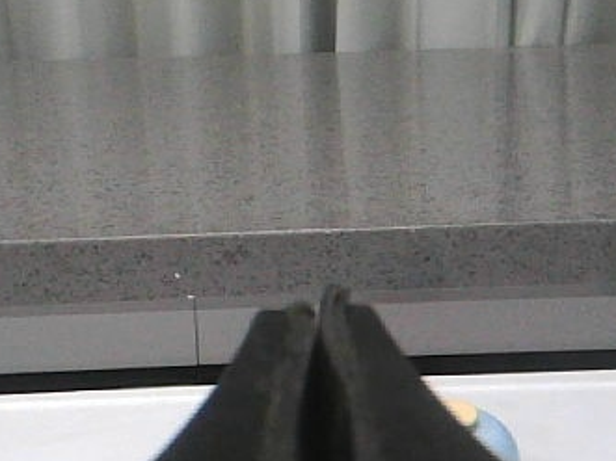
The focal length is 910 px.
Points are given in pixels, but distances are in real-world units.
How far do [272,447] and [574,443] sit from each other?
1.429 ft

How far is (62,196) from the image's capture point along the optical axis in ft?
1.969

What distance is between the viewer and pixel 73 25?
3.713ft

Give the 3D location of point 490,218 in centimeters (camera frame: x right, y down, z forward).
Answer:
(10.6, -0.7, 53.1)

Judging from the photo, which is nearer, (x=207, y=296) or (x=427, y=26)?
(x=207, y=296)

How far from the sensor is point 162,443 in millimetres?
503

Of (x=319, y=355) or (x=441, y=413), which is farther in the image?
(x=319, y=355)

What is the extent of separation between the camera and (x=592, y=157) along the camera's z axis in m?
0.645

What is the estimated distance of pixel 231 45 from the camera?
1.179 meters

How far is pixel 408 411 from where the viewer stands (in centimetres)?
9.2

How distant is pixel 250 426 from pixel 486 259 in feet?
1.480

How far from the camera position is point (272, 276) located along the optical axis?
20.88 inches

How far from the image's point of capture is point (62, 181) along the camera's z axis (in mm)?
633

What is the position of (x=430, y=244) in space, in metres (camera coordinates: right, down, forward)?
(0.070, 0.008, 0.524)

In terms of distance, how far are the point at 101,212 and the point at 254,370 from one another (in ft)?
1.563

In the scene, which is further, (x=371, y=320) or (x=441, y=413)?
(x=371, y=320)

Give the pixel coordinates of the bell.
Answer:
[494,439]

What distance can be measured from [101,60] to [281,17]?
23.5 cm
